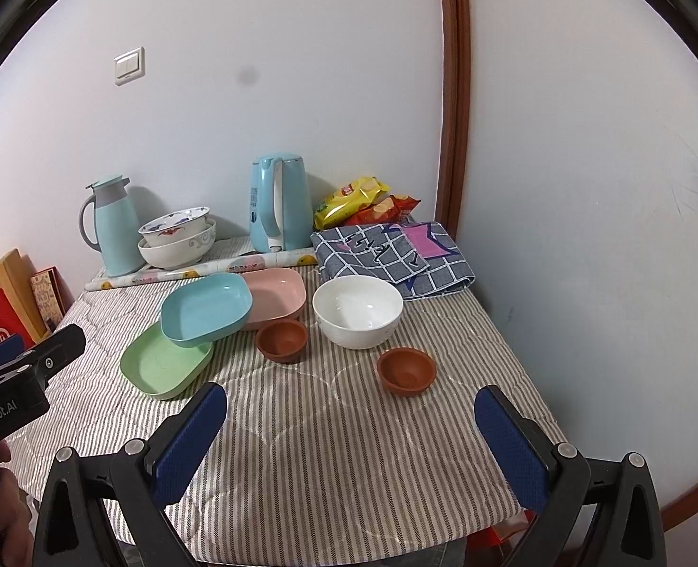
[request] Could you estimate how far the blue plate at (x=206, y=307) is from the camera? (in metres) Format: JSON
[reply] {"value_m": 0.417}
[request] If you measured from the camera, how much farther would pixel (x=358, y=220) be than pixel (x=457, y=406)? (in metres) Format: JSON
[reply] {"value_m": 0.315}
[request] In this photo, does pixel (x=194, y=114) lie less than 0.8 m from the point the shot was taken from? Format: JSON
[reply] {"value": true}
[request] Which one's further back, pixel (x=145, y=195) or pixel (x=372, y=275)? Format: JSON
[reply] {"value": "pixel (x=145, y=195)"}
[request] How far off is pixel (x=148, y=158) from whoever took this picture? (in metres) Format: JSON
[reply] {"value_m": 0.565}
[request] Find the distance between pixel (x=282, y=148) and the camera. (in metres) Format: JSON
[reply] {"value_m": 0.639}
